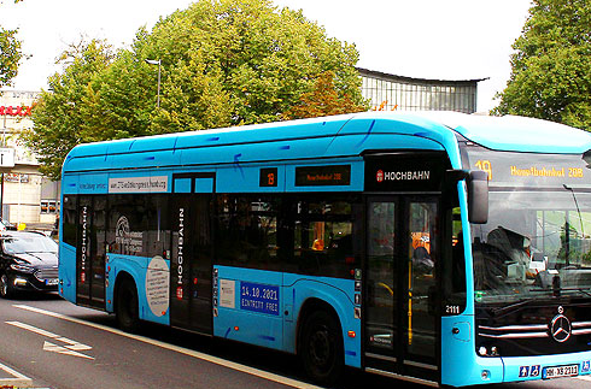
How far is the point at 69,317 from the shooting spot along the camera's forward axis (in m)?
18.0

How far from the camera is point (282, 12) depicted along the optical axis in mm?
59713

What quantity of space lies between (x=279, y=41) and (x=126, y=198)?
41.3m

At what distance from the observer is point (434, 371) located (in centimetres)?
952

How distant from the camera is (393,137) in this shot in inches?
406

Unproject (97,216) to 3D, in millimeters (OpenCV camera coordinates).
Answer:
(-3528, 385, 16518)

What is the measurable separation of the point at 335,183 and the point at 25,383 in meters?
4.23

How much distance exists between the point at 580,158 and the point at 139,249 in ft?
24.5

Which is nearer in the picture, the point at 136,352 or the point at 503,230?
the point at 503,230

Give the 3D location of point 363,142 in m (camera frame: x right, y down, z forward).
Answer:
(0.77, -0.59, 10.70)

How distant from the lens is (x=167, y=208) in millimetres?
14363

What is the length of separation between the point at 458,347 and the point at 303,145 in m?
3.50

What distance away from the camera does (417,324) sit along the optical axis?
9.76m

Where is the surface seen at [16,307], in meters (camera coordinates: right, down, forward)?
(-5.87, 2.38, 19.56)

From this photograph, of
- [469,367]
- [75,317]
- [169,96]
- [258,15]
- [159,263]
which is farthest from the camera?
[258,15]

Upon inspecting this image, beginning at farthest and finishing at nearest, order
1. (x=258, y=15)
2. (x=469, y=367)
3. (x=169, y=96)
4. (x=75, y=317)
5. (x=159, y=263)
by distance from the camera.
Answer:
1. (x=258, y=15)
2. (x=169, y=96)
3. (x=75, y=317)
4. (x=159, y=263)
5. (x=469, y=367)

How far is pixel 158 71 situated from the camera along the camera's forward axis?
1853 inches

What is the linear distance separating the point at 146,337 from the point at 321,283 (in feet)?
16.5

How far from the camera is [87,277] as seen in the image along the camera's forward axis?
1678cm

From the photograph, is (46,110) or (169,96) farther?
(46,110)

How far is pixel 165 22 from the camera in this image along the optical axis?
2481 inches

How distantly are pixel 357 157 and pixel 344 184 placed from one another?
0.39 meters

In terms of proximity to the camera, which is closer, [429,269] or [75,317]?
[429,269]
